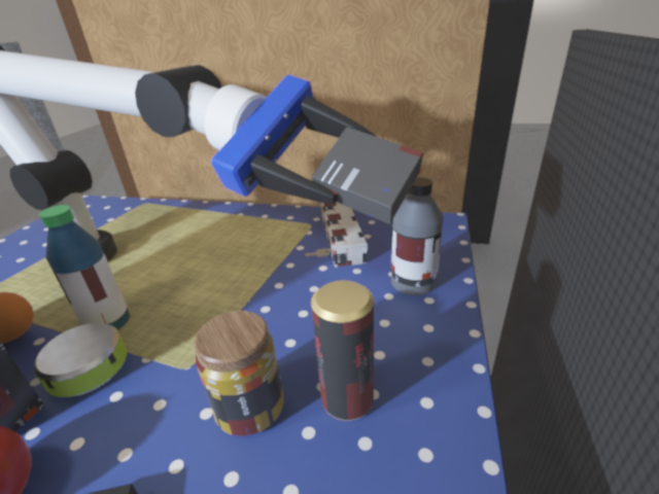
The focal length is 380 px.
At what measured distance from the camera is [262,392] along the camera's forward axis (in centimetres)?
33.8

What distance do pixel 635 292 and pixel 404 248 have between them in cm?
23.8

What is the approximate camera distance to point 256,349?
0.319 meters

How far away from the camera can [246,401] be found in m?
0.333

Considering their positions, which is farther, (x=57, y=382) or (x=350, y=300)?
(x=57, y=382)

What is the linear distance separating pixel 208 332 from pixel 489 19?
187.7 centimetres

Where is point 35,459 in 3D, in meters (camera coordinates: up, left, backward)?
(-0.198, 0.273, -0.354)

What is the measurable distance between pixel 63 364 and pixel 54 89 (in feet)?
1.096

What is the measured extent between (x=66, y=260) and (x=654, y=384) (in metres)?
0.584

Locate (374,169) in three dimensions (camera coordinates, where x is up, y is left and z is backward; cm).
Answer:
(7.4, -4.2, -36.1)

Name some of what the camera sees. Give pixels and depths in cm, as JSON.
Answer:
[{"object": "bottle", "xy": [417, 241], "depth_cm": 48.1}, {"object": "can", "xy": [80, 359], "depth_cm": 40.9}, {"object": "jar", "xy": [239, 372], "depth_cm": 31.8}, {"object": "box", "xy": [343, 235], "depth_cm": 60.6}]

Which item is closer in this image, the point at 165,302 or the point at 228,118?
the point at 228,118

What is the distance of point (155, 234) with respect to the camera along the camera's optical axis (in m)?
0.724

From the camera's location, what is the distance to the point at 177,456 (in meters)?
0.348

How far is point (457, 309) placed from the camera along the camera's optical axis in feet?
1.627

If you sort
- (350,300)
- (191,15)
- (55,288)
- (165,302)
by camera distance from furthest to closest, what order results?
(191,15)
(55,288)
(165,302)
(350,300)

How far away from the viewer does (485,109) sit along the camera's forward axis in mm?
1843

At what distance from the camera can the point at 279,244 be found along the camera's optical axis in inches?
26.11
